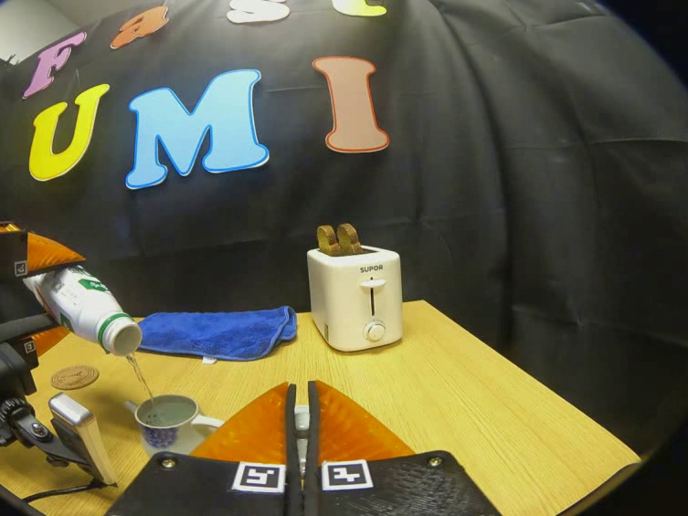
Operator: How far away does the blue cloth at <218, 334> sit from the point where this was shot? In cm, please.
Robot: 45 cm
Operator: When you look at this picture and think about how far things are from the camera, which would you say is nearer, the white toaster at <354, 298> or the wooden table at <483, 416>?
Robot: the wooden table
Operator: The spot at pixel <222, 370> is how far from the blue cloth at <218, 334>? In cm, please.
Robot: 8 cm
